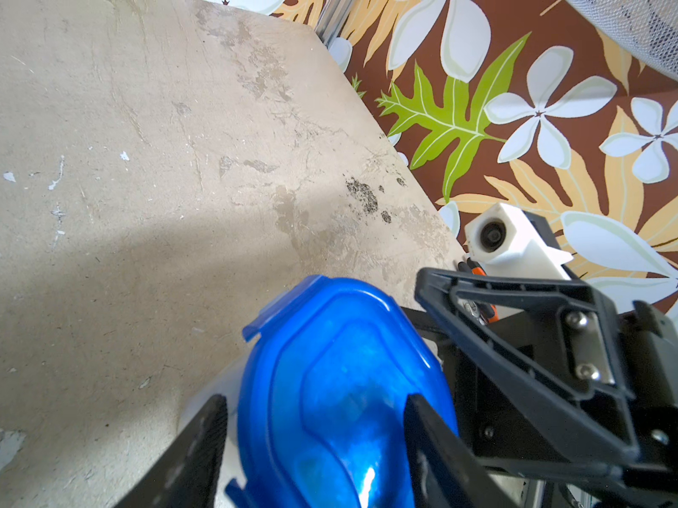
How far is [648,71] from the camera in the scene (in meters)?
0.36

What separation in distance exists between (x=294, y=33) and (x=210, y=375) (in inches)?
20.81

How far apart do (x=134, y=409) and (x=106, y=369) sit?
0.03 metres

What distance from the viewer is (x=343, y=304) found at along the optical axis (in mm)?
105

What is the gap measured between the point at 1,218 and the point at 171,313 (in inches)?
4.59

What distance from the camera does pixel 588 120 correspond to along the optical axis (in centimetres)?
40.9

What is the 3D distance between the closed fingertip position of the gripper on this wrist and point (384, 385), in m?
0.02

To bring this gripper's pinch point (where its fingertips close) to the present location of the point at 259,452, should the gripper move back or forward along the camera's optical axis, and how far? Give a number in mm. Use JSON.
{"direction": "back", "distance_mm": 22}

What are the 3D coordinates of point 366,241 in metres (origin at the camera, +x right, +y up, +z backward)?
(0.033, 0.015, -0.363)

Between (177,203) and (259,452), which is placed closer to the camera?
(259,452)

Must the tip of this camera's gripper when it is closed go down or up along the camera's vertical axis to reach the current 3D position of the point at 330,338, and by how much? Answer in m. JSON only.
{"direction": "up", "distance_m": 0.023}

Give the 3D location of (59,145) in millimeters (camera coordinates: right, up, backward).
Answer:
(-215, 78, -202)

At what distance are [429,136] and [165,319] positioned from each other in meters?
0.52

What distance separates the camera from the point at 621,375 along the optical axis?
11.3 centimetres

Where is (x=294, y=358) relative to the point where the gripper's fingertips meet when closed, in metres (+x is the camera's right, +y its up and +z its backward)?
(-0.007, 0.019, 0.007)

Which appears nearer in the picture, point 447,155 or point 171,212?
point 171,212

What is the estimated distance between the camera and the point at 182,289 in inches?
8.35

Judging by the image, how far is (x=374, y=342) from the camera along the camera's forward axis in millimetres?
106

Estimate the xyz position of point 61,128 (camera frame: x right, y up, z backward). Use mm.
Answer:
(-219, 93, -208)

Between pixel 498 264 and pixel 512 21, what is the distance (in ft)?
1.37

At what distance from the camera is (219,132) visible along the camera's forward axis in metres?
0.30

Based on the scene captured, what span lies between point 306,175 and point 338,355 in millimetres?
286

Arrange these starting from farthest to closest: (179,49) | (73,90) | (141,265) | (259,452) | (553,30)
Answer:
1. (553,30)
2. (179,49)
3. (73,90)
4. (141,265)
5. (259,452)

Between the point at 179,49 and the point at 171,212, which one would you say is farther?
the point at 179,49

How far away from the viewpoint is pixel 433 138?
1.788 ft

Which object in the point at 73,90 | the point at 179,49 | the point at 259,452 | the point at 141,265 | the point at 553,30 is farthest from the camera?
the point at 553,30

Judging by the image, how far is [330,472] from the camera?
0.08 metres
